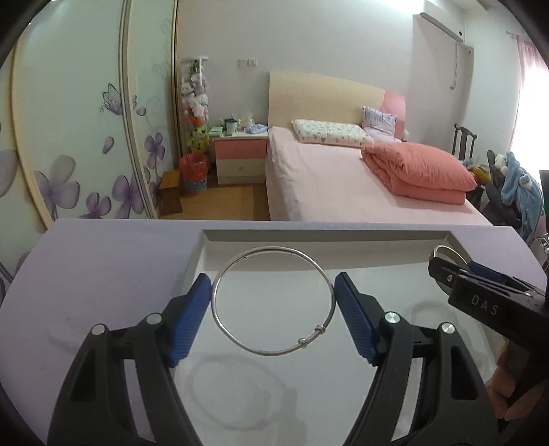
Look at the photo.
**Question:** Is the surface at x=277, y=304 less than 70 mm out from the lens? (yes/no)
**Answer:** No.

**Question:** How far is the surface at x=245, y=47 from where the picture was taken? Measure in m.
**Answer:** Approx. 1.385 m.

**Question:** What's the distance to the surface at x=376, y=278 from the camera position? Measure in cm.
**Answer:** Approx. 20.2 cm.

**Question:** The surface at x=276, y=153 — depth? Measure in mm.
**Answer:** Approx. 1382 mm.

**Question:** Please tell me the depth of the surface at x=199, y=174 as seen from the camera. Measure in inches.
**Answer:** Approx. 64.4 in.

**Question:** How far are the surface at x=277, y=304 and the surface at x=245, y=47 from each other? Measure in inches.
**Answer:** Approx. 81.2 in.

